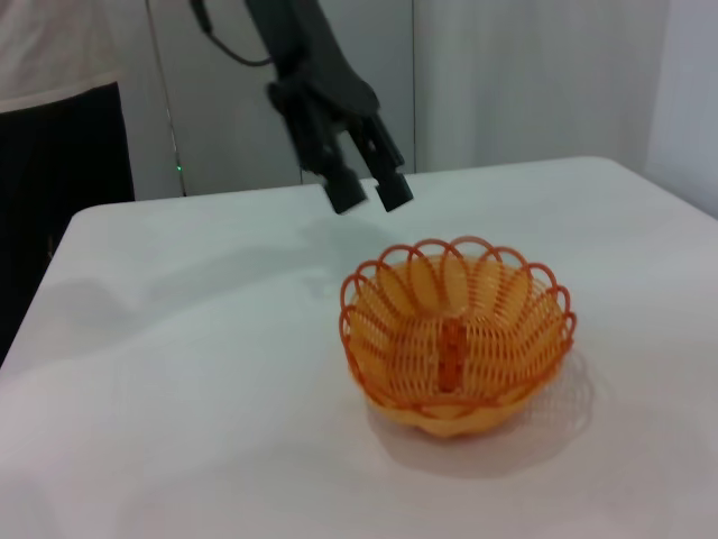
What's the distance to the point at (671, 206) from the camera position (centimeters)? Reply in plain English. Answer: The point at (671, 206) lies at roughly 69.5 cm from the camera.
What's the distance to the point at (523, 480) from the camera position (centimeters)? Reply in plain English. Answer: The point at (523, 480) lies at roughly 36.5 cm from the camera.
What's the distance to the point at (410, 301) from the camera position (centimeters)? Reply in plain English. Answer: The point at (410, 301) lies at roughly 47.6 cm from the camera.
What's the distance to the point at (701, 158) from the camera position (centimeters)? Reply in plain English. Answer: The point at (701, 158) lies at roughly 70.0 cm from the camera.
What's the distance to the point at (402, 317) from the camera position (centimeters)? Reply in plain English. Answer: The point at (402, 317) lies at roughly 46.8 cm from the camera.
What's the distance to the point at (577, 35) from the camera position (centimeters)? Reply in plain English. Answer: The point at (577, 35) lies at roughly 96.0 cm from the camera.
Where along the depth axis is the point at (171, 366), counting from the camera (centimeters)? Reply in plain English. Answer: The distance from the camera to the point at (171, 366) comes out to 45.8 cm.
